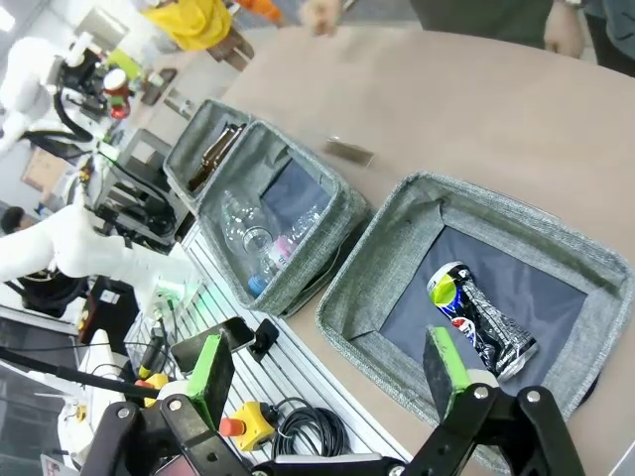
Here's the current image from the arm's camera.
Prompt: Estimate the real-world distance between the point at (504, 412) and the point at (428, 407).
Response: Looks like 25.1cm.

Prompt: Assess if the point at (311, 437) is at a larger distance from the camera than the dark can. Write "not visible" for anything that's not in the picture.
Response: Yes.

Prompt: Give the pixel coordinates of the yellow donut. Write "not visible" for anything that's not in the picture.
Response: not visible

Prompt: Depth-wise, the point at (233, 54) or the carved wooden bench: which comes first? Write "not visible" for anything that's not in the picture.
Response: not visible

